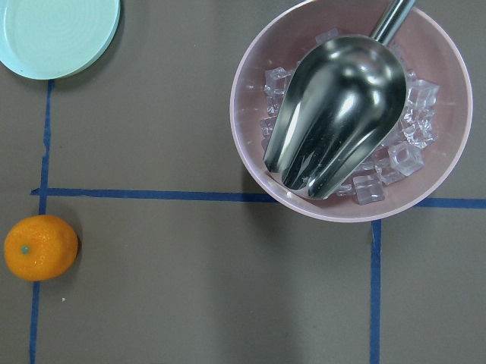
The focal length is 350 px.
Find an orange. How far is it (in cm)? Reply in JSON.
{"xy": [41, 243], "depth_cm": 38.2}
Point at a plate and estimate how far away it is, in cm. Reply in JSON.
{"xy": [51, 38], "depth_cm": 45.2}
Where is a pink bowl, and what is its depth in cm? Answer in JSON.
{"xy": [285, 39], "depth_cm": 33.9}
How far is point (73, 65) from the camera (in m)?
0.441
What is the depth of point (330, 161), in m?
0.320
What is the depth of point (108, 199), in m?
0.430
